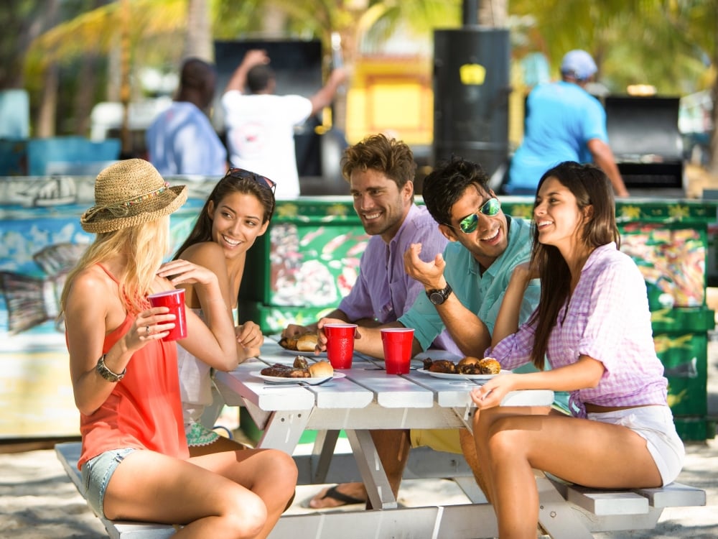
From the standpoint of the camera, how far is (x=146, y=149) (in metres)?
39.1

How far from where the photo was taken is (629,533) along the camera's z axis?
28.5ft

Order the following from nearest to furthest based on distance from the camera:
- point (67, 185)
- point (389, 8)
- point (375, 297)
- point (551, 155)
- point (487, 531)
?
point (487, 531), point (375, 297), point (67, 185), point (551, 155), point (389, 8)

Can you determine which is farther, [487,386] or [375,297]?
[375,297]

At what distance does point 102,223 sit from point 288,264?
191 inches

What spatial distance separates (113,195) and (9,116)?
109ft

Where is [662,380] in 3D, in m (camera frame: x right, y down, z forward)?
(0.92, 0.34, 6.55)

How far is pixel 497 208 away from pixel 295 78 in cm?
1469

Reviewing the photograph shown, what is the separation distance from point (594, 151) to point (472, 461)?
322 inches

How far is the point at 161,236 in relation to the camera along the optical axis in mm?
6195

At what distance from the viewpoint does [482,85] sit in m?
18.6

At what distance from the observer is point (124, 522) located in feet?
19.1

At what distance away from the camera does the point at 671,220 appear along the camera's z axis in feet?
37.4

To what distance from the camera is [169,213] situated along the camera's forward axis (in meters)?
6.17

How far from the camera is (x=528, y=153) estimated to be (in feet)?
53.3

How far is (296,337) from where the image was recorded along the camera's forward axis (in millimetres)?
7913

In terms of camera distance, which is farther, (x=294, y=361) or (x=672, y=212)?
(x=672, y=212)

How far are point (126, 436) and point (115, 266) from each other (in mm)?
485

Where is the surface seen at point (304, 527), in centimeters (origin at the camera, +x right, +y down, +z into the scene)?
(-16, 77, 645)

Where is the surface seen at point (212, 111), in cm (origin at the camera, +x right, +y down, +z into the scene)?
(-153, -164, 2257)

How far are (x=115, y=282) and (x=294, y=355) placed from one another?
5.74 ft

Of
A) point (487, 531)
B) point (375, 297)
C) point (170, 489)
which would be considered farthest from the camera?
point (375, 297)

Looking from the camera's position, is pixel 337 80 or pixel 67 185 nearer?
pixel 67 185
